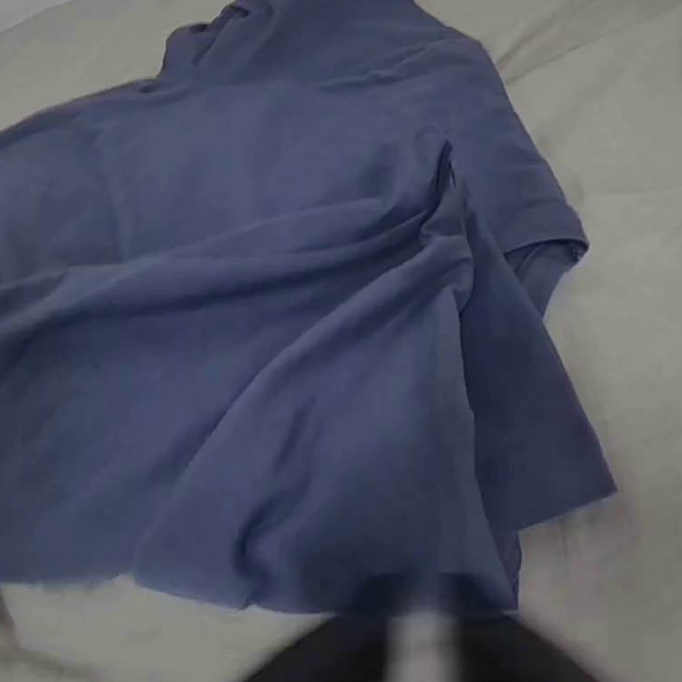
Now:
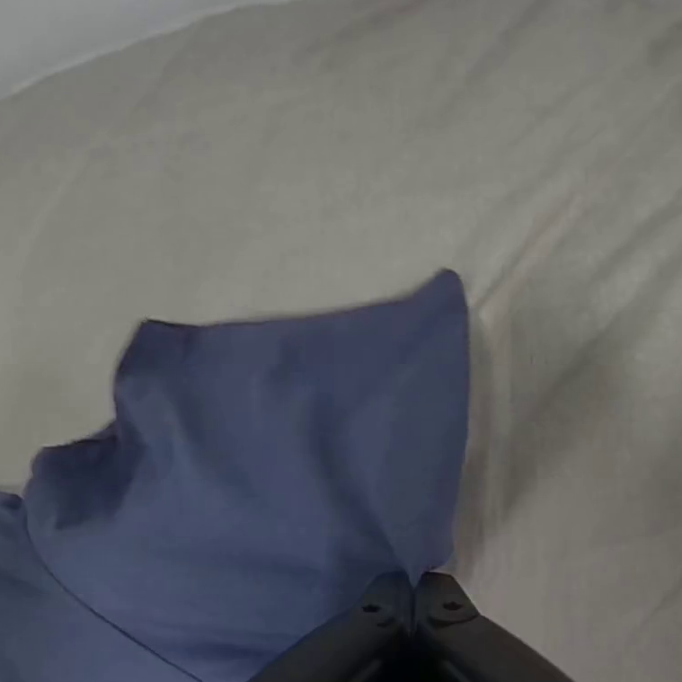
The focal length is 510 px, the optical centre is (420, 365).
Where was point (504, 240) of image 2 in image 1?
[500, 43]
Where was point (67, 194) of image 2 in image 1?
[97, 59]
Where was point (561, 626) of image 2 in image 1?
[588, 243]
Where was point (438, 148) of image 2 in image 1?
[439, 3]
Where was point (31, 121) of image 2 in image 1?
[39, 36]
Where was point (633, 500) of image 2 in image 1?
[627, 170]
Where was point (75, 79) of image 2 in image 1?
[78, 5]
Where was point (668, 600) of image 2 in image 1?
[671, 230]
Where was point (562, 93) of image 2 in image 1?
out of view
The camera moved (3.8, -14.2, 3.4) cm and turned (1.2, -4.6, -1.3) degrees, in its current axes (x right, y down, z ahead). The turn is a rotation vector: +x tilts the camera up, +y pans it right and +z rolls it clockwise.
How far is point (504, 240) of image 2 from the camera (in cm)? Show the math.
In image 1: (500, 43)
Lens distortion: too large to triangulate
Depth: about 25.9 cm
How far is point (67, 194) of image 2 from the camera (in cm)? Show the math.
In image 1: (97, 59)
Lens distortion: too large to triangulate
Depth: about 36.5 cm
